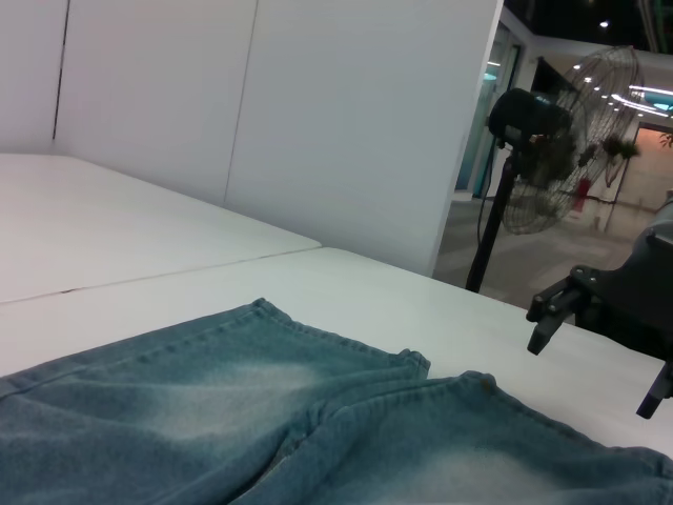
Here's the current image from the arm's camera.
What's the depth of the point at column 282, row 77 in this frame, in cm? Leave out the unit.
105.7

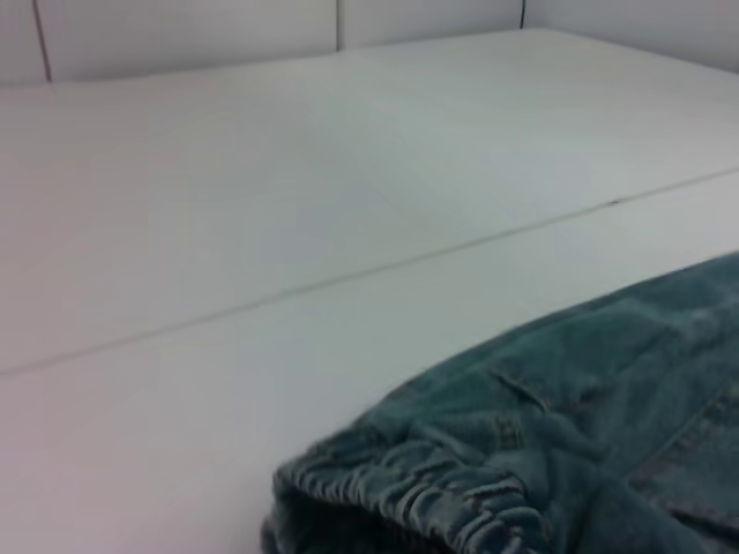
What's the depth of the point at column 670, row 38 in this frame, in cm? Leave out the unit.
105.6

